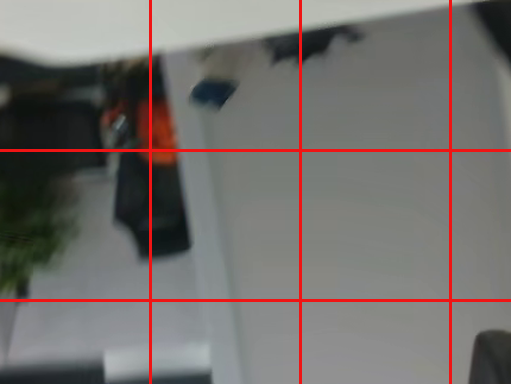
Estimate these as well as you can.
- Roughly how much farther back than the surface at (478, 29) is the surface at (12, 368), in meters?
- 3.28 m
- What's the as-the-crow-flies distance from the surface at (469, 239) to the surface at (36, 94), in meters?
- 2.12 m
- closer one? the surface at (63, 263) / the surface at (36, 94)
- The surface at (36, 94)
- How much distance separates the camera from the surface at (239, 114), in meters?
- 1.44 m
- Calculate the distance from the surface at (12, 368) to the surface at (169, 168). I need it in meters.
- 2.03 m
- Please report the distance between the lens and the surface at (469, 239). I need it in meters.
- 1.35 m
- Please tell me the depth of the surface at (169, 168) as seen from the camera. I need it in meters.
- 3.42 m
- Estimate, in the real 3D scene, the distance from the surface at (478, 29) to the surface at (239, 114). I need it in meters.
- 0.47 m
